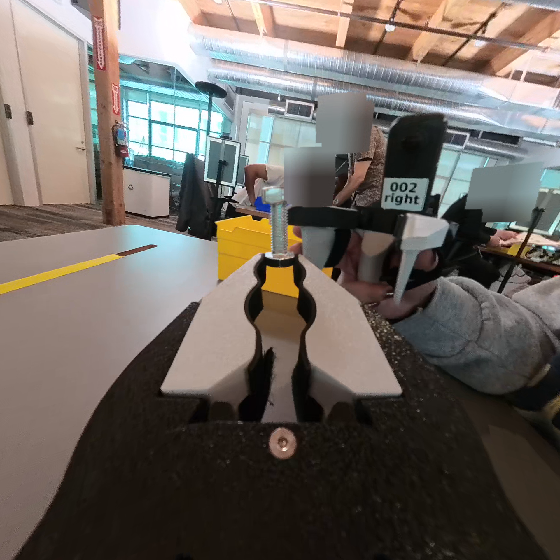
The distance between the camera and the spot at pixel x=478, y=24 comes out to 310 cm.
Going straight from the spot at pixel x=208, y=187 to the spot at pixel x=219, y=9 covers 392 cm.
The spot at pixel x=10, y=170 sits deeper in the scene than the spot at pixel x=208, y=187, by 90 cm.
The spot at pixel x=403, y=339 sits 8 cm from the camera.
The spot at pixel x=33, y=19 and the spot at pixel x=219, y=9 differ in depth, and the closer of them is the spot at pixel x=33, y=19.
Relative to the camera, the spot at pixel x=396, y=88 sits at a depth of 389 cm.
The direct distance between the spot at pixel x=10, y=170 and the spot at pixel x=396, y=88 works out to 579 cm.
